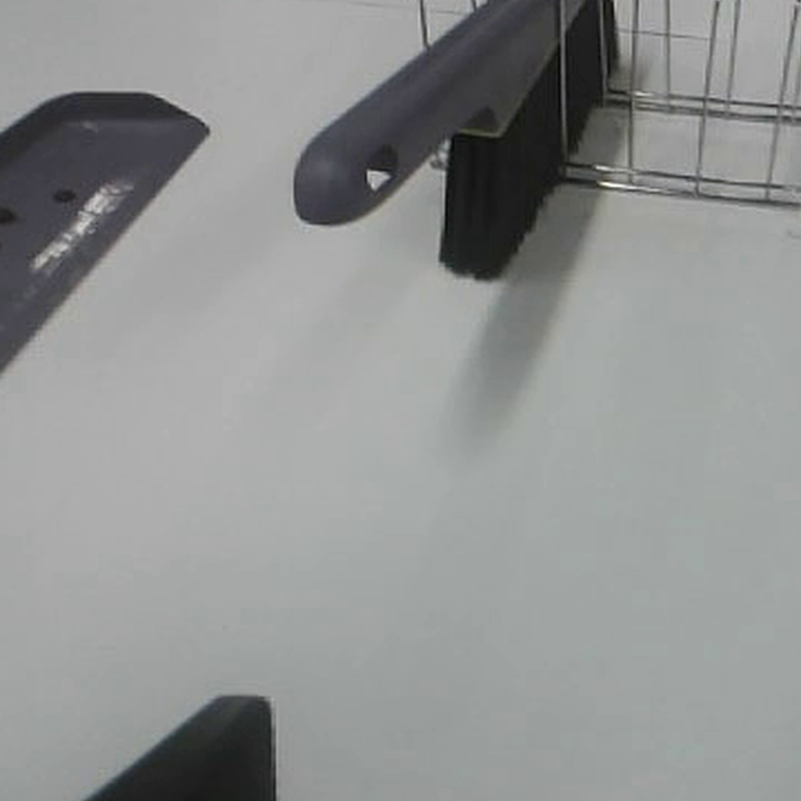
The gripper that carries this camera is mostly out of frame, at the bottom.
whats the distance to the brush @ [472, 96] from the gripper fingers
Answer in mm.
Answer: 338
